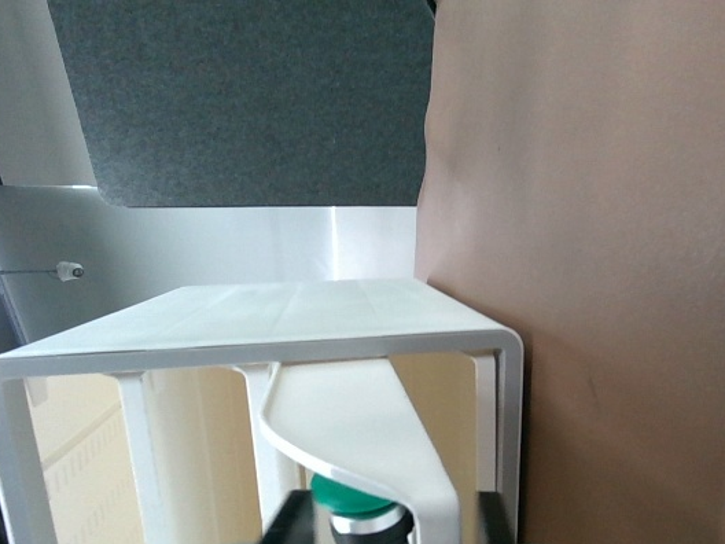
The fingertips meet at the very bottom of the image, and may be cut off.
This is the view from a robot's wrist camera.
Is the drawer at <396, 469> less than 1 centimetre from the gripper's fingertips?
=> no
